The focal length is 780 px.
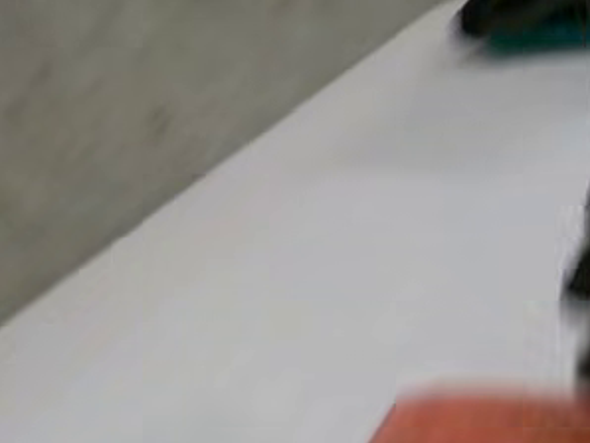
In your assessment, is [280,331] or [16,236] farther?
[16,236]

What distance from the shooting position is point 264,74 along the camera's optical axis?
32.20 inches

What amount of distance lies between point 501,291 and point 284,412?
12.5 centimetres

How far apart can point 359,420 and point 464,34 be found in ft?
1.38

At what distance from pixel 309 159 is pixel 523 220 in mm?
268

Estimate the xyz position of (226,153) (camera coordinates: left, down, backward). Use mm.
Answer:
(71, -71, -798)

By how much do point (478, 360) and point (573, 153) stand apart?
18.6 cm

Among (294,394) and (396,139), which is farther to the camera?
(396,139)

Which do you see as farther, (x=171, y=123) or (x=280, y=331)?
(x=171, y=123)

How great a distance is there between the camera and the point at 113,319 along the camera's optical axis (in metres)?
0.57

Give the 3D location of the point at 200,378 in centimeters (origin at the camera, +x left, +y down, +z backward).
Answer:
(5.4, 8.9, -45.1)

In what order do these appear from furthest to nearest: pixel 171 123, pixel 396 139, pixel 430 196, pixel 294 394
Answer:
pixel 171 123
pixel 396 139
pixel 430 196
pixel 294 394

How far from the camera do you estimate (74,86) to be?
691 mm

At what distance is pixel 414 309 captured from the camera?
1.375ft

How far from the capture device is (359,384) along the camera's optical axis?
0.39 metres

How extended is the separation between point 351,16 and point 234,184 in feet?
0.96

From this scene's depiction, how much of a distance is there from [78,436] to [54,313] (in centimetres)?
19.7

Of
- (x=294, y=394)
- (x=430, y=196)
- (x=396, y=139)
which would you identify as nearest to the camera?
(x=294, y=394)

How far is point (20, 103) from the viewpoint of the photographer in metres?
0.66

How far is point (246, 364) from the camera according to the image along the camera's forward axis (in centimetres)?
44.3

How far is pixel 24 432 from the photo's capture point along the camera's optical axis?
48.8cm

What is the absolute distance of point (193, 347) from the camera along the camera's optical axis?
487 millimetres

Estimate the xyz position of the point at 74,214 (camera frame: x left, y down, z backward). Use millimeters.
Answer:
(201, -7, -704)
